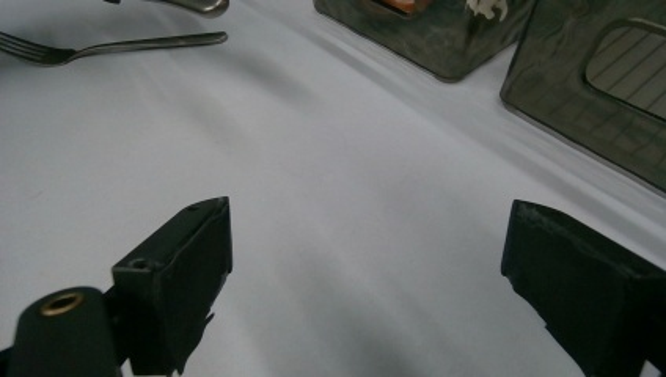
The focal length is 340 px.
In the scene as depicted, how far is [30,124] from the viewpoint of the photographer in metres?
0.240

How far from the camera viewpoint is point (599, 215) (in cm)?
15.0

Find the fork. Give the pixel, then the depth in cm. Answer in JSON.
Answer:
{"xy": [95, 49], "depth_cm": 28.5}

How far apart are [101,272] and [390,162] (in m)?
0.153

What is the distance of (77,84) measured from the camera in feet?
0.868

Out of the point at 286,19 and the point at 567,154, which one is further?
the point at 286,19

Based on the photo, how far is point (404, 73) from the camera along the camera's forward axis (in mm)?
221

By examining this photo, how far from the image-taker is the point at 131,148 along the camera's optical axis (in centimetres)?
21.3

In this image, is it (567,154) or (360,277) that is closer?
(360,277)

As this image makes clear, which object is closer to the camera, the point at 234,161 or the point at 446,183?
the point at 446,183

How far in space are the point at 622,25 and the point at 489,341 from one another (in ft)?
0.422

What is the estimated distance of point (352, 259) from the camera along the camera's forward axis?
0.152 meters

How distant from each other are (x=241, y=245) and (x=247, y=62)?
0.498 ft

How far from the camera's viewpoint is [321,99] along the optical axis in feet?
0.712

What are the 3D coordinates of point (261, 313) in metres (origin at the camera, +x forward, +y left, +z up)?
(0.143, 0.030, -0.052)

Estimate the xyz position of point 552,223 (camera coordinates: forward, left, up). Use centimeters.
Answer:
(7.7, -5.0, -0.8)

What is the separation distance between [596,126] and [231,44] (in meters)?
0.245

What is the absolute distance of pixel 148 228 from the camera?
0.576 feet
